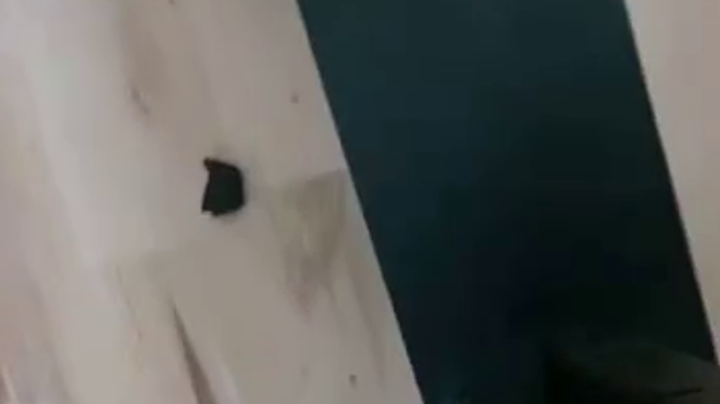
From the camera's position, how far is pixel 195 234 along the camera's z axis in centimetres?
17.4

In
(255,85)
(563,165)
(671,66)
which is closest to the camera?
(563,165)

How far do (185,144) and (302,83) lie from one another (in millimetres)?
33

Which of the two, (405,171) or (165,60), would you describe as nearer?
(405,171)

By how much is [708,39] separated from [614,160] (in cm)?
5.7

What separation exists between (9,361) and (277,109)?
0.097 metres

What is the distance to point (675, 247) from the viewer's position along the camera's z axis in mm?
110

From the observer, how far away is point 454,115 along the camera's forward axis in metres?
0.118

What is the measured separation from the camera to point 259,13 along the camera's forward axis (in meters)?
0.166

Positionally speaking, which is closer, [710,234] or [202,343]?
[710,234]

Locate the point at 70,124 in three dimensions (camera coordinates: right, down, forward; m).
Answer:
(-0.070, -0.019, 0.178)

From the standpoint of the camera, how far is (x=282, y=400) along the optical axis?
0.567 feet

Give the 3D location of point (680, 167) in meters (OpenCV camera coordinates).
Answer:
(0.075, -0.008, 0.148)

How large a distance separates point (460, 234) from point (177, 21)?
0.307ft

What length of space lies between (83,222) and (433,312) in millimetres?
102

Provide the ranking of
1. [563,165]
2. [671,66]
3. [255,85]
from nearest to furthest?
[563,165] < [671,66] < [255,85]

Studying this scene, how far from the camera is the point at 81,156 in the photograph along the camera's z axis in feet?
0.585

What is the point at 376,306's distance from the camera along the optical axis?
0.544ft

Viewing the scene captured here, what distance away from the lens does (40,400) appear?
18.6cm

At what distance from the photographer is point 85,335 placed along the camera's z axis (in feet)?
0.598

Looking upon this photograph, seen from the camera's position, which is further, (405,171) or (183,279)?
(183,279)

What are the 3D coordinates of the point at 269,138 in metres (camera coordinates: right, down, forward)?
(-0.021, -0.015, 0.168)
